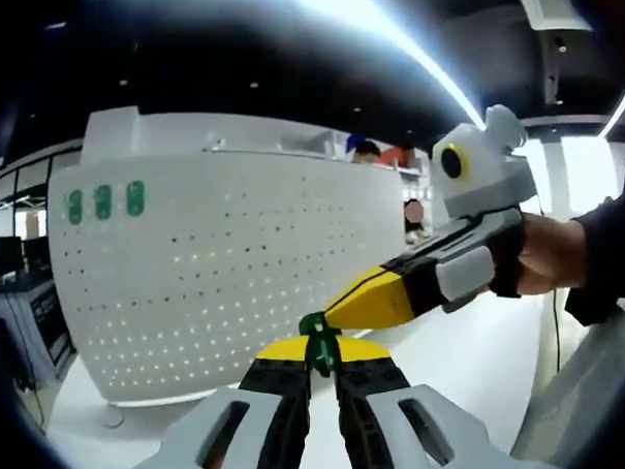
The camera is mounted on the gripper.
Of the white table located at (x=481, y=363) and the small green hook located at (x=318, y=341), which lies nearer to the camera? small green hook
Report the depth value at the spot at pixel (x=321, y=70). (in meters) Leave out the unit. 2.014
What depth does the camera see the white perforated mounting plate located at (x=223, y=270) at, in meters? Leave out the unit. 0.286
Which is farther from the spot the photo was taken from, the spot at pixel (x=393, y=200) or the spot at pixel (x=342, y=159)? spot at pixel (x=342, y=159)
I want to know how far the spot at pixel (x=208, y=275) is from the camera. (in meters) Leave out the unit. 0.273
